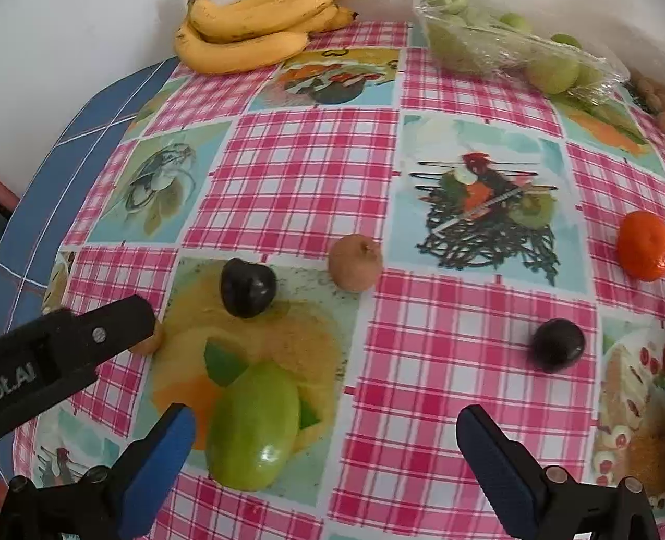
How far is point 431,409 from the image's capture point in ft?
0.410

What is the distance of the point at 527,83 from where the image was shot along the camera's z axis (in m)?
0.200

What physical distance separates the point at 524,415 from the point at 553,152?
0.170 metres

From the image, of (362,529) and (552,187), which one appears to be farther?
(552,187)

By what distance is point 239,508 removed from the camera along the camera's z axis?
117mm

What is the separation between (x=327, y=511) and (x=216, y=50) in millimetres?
389

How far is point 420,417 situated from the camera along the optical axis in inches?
4.89

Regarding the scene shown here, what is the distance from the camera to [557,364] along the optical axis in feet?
0.356

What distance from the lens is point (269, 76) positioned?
26.2cm

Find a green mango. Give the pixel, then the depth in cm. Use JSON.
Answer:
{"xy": [253, 427], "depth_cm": 10.8}

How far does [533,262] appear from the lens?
0.144 m

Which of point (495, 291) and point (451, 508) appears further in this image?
point (495, 291)

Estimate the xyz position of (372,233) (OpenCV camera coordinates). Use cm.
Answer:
(2.1, -1.9, 16.7)

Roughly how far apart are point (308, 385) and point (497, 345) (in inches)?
3.55

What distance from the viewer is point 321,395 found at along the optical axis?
136mm

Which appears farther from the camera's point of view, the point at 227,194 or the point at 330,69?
the point at 330,69

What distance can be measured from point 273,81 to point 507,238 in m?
0.236

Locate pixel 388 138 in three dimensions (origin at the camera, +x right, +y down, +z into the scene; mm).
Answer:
(36, -86, 194)
